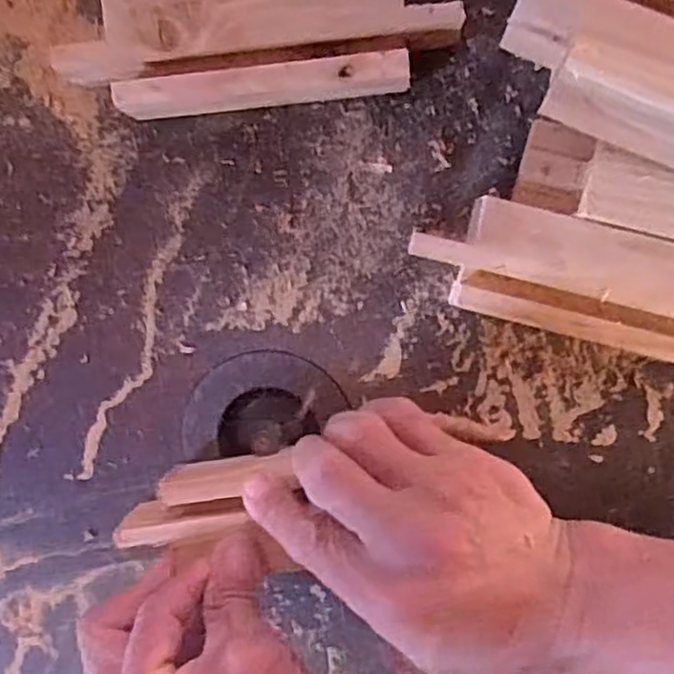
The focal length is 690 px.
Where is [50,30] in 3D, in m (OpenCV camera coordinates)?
(-0.140, -0.150, 0.337)

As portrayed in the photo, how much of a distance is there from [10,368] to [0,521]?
0.08 meters

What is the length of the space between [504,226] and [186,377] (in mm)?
175

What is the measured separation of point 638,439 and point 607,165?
0.471 ft

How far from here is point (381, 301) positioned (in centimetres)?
34.6

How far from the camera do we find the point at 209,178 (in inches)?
13.53

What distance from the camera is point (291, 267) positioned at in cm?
34.6

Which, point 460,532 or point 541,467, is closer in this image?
point 460,532

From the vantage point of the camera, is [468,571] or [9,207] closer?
[468,571]

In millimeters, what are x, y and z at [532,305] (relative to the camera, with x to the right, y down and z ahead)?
(88, -14, 310)

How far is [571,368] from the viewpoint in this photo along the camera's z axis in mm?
344

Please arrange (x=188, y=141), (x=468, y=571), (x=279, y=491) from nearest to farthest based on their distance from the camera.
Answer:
(x=468, y=571), (x=279, y=491), (x=188, y=141)

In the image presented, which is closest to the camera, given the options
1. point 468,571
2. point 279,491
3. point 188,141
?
point 468,571

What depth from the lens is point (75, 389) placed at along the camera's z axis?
36.2cm

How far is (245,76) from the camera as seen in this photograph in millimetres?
298

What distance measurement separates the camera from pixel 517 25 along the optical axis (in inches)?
10.65

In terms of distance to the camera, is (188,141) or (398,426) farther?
(188,141)

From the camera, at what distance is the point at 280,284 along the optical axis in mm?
348

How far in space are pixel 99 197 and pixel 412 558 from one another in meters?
0.23

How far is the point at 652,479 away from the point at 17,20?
0.39 meters

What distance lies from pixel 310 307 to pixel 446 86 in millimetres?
125

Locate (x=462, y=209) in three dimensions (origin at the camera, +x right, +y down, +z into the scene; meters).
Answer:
(0.061, -0.062, 0.335)

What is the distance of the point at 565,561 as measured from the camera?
0.29 metres
